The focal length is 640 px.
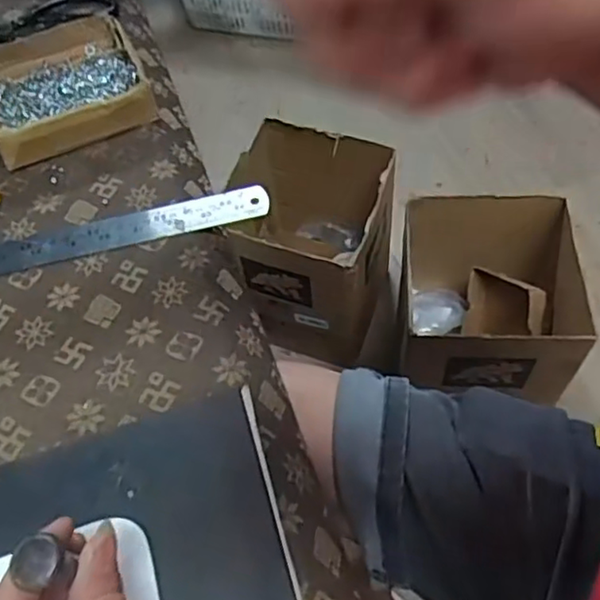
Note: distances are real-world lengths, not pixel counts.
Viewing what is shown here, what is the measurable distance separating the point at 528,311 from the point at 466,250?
0.497 ft

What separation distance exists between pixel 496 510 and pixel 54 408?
31.7 centimetres

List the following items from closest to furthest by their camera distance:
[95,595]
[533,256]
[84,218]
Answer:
[95,595] < [84,218] < [533,256]

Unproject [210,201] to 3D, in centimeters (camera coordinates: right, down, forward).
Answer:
(-6.7, -7.5, 47.3)

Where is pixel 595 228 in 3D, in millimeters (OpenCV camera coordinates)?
(628, -154, 1338)

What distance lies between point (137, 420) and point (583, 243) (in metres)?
1.217

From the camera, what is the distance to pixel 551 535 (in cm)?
47.4

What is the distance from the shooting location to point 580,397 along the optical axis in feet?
3.816

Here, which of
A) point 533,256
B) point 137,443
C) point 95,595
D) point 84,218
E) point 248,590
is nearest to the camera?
point 95,595

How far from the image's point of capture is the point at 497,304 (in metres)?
0.977

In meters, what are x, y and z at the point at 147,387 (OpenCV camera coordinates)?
(-0.095, 0.054, 0.403)

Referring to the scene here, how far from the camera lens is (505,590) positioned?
0.478 m

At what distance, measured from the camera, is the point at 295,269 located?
979mm

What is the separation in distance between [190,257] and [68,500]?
174mm

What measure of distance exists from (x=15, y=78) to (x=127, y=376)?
31.9 centimetres

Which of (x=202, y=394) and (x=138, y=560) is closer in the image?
(x=138, y=560)

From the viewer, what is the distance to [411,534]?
47.8cm

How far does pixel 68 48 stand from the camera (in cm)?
56.2

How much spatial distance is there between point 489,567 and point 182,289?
0.298 m

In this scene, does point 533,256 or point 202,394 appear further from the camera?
point 533,256

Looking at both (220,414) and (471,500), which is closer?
(220,414)

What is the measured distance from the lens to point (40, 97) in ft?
1.780

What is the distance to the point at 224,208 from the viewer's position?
0.473 metres
